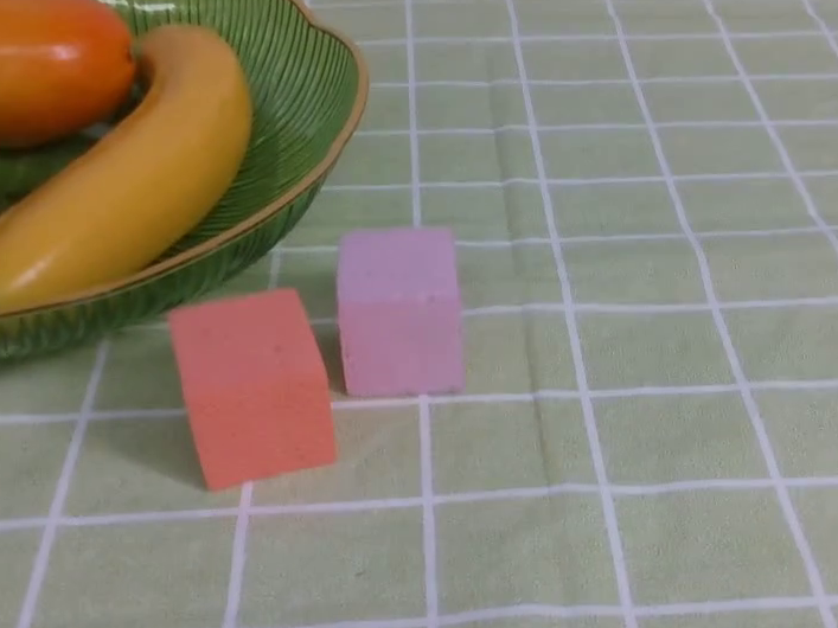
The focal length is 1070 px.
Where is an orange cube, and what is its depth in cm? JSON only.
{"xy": [244, 340], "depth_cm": 27.8}
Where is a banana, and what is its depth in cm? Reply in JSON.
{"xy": [134, 192], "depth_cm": 33.7}
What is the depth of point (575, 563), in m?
0.270
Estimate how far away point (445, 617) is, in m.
0.258
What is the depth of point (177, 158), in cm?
35.1
